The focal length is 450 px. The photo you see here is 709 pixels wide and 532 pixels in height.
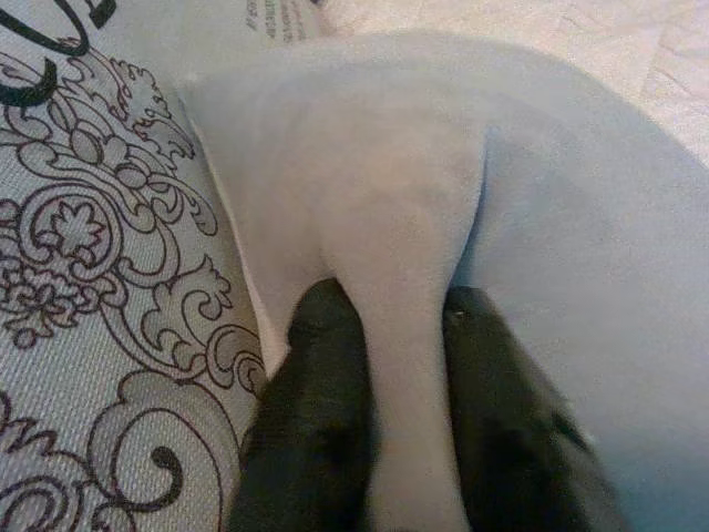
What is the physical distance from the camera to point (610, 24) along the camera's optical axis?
1.353 ft

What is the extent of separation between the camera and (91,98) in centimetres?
18.0

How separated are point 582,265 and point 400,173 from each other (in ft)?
0.162

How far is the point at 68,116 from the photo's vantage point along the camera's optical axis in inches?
6.45

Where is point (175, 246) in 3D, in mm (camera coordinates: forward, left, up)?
(162, 66, 7)

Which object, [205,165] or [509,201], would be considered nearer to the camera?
[509,201]

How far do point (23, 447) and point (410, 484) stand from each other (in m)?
0.087

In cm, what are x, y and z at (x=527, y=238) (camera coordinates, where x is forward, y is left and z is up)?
(10.8, -4.0, 0.7)

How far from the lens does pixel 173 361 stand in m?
0.136

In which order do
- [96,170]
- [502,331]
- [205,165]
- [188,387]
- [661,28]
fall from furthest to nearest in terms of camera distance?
1. [661,28]
2. [205,165]
3. [96,170]
4. [188,387]
5. [502,331]

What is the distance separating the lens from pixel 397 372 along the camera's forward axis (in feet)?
0.227

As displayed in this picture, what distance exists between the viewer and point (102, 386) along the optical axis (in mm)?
116

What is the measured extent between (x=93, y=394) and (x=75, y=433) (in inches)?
0.43

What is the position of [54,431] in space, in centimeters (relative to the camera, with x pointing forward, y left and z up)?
(10.3, 6.9, -3.7)

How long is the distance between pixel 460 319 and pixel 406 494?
2.7cm

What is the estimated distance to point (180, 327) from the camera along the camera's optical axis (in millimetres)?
145

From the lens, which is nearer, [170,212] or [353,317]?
[353,317]

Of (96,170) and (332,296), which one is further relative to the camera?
(96,170)

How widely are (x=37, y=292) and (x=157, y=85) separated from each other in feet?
0.458

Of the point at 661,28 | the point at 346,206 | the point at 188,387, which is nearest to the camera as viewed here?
the point at 346,206

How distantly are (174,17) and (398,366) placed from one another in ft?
0.929

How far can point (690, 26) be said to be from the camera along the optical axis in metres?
0.367

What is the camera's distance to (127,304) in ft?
0.448
